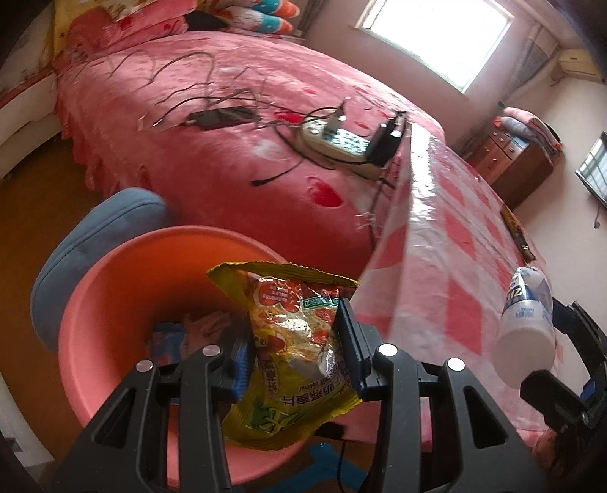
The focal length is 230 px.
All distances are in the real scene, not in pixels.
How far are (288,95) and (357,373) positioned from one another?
62.9cm

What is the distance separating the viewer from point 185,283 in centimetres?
21.8

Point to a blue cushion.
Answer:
(95,242)

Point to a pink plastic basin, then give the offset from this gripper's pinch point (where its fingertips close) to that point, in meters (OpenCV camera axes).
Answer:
(113, 303), offset (-0.164, 0.014, 0.022)

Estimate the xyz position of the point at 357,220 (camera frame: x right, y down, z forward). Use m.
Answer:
(0.071, -0.034, 0.282)

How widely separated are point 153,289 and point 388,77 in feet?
9.196

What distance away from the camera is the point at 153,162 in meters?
0.298

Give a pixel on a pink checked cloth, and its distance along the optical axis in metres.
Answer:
(455, 258), 0.183 metres

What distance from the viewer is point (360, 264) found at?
25.9 cm

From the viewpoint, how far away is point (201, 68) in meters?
0.498

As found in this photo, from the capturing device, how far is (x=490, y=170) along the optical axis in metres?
1.284

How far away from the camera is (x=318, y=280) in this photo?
109mm

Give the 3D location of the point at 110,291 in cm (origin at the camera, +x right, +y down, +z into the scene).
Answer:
(-15.9, 3.6, 14.5)

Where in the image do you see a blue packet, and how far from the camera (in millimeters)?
(166, 339), 224 millimeters

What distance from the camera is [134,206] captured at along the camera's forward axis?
0.218 m

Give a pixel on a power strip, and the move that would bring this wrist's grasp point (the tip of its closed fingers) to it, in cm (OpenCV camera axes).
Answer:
(337, 140), offset (6.7, -22.5, 24.5)

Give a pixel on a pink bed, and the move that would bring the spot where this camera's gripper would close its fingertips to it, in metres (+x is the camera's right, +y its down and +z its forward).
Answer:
(227, 94), offset (-0.159, -0.373, 0.284)

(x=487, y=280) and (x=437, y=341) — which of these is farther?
(x=487, y=280)

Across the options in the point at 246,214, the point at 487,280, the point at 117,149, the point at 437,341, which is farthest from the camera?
the point at 117,149

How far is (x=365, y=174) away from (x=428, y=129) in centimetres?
83.1

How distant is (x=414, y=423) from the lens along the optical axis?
1.65 inches

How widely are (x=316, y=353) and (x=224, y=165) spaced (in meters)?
0.275

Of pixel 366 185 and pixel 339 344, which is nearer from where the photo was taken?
pixel 339 344
